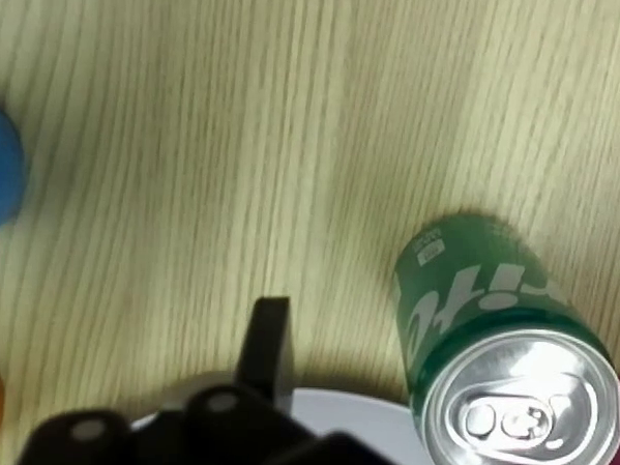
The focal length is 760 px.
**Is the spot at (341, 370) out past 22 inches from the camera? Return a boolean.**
false

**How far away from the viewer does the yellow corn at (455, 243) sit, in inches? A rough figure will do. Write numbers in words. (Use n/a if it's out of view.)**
n/a

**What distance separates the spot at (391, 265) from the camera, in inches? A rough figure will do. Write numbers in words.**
twelve inches

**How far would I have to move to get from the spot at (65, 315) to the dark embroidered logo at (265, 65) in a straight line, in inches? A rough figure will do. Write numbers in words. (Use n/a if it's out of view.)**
n/a

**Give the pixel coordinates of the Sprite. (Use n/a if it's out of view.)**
(501, 350)

